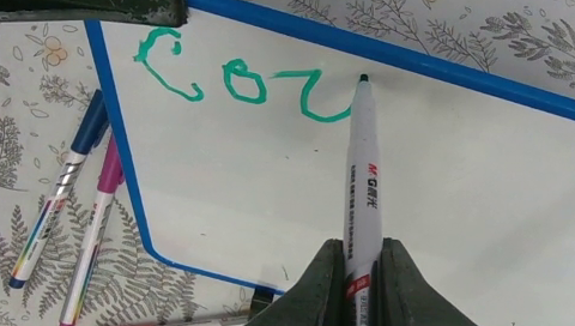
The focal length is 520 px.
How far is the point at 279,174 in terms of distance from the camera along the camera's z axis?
0.24 metres

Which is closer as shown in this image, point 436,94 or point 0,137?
point 436,94

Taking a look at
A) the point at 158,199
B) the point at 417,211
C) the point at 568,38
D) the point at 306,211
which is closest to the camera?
the point at 417,211

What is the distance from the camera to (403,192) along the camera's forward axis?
0.727ft

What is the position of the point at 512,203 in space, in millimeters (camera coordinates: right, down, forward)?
(95, 17, 207)

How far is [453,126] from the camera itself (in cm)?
18.3

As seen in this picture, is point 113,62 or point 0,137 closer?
point 113,62

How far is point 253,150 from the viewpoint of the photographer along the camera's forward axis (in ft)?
0.75

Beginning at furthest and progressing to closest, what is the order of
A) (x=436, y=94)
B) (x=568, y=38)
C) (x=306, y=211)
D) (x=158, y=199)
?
(x=568, y=38) → (x=158, y=199) → (x=306, y=211) → (x=436, y=94)

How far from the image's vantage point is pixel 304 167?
22.7cm

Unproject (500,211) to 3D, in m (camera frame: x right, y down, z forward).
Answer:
(0.093, 0.021, 0.214)

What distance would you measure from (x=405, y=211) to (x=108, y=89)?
13.5 centimetres

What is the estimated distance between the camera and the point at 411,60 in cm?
16.7

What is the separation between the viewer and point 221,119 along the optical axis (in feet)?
0.71

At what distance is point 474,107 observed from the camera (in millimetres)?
172

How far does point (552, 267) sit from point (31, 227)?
0.32 metres

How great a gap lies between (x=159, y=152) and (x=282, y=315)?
169mm

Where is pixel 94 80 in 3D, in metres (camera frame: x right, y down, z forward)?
(-0.121, -0.052, 0.354)

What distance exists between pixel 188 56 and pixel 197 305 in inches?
8.58

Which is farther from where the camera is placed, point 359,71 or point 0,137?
point 0,137

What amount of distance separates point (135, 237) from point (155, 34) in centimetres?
20.4

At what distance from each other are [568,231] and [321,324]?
0.17 metres

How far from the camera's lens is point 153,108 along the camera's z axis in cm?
22.3
